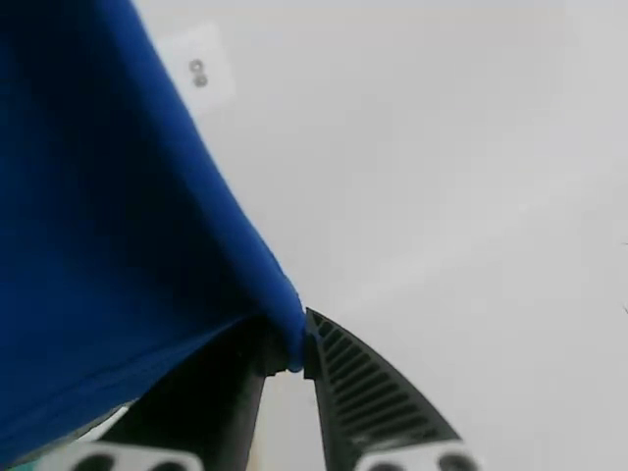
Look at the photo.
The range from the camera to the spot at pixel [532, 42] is 54.1cm.
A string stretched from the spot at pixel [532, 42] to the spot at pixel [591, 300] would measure 35.8cm.
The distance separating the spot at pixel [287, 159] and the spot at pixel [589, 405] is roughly 53.7cm.
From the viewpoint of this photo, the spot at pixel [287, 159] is 55.4cm away.
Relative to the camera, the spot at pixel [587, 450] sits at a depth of 61.0cm.
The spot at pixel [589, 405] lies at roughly 61.7cm from the camera.
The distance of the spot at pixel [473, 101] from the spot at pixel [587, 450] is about 50.1cm.
